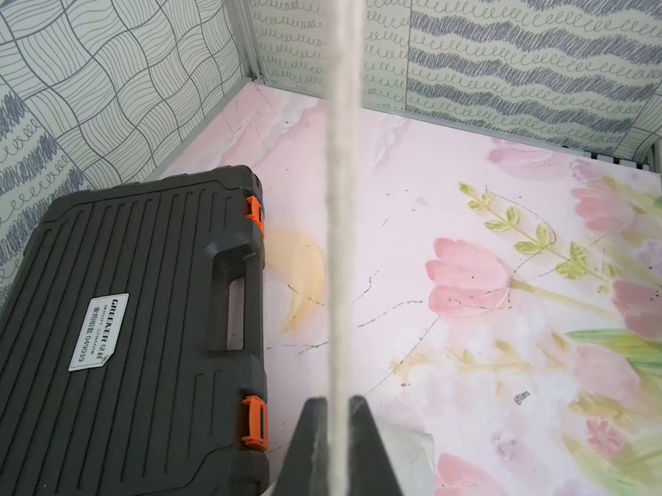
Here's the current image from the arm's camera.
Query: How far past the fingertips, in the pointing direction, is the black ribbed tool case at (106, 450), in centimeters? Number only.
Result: 11.7
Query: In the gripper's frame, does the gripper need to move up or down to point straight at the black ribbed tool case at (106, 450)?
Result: down
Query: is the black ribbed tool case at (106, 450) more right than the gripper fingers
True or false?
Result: False
